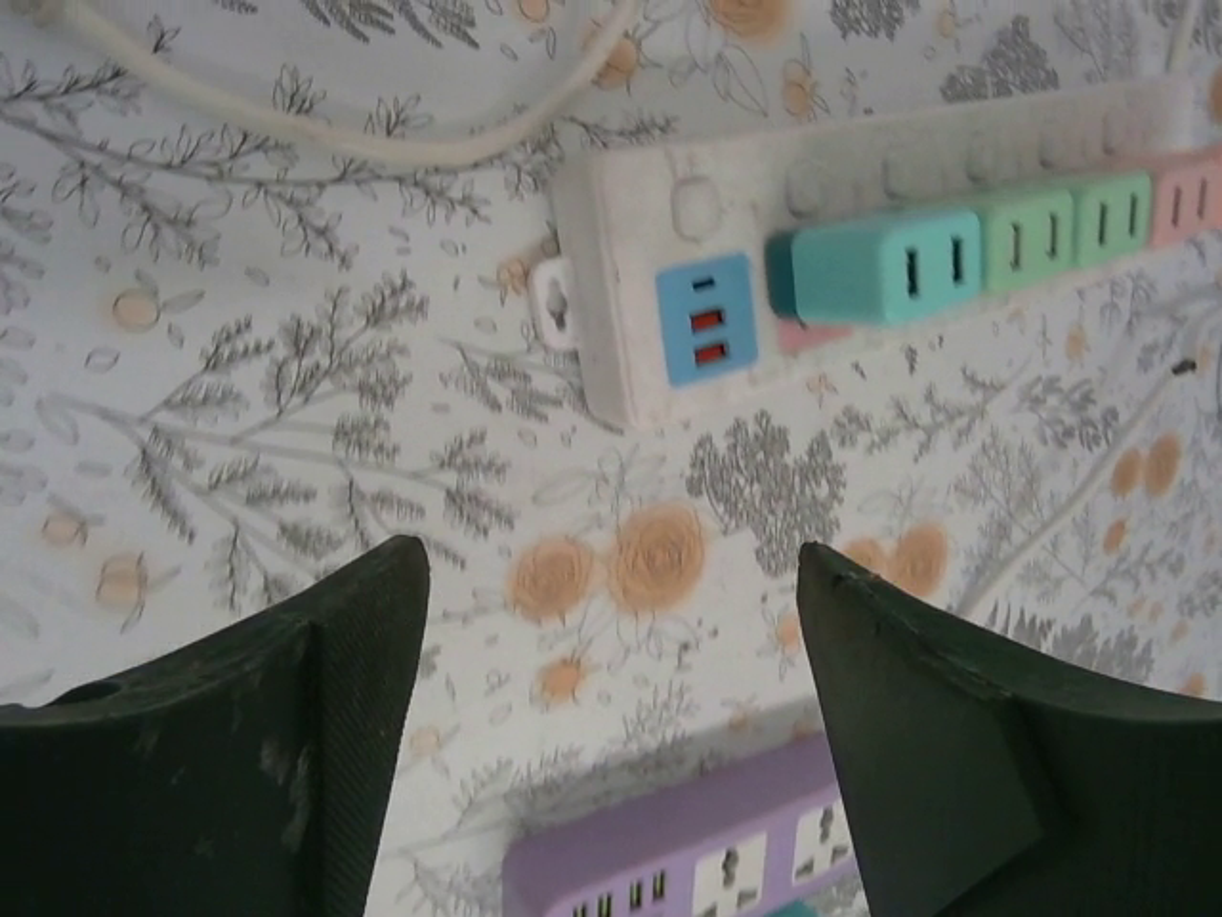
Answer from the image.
Prompt: If a fog effect that thickens with distance were added to this image, which of the teal plug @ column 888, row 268 or the purple socket strip would stay more clearly visible?
a) the purple socket strip b) the teal plug
Response: b)

Prompt: Scrolling through this picture from its lower end, which of the teal plug or the purple socket strip do you come across first?
a) the purple socket strip b) the teal plug
Response: a)

Prompt: Viewed in portrait after a clockwise quarter-turn, does the teal plug lie toward the top or bottom?
a) bottom b) top
Response: a)

Prompt: Someone sees this photo directly on a screen. Which half, left or right, should they look at to find the teal plug?
a) left b) right
Response: b)

